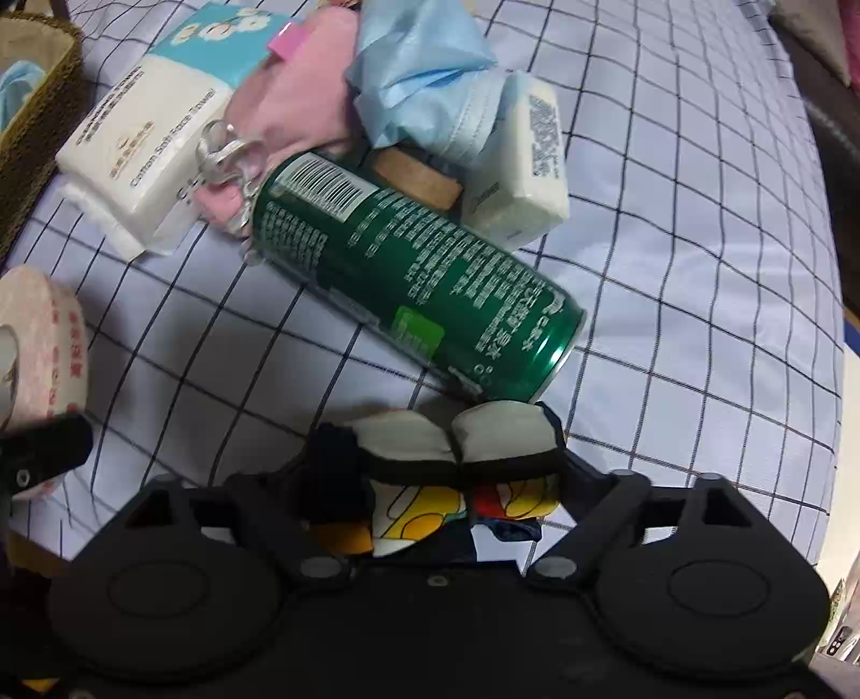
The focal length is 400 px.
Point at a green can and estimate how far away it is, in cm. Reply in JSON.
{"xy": [449, 297], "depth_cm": 12.7}
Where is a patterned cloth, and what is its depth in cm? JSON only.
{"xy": [694, 246], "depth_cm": 17.6}
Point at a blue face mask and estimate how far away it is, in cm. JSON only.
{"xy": [425, 73], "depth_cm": 12.2}
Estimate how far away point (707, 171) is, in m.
0.18
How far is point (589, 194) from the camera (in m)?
0.18
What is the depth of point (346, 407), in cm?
15.8
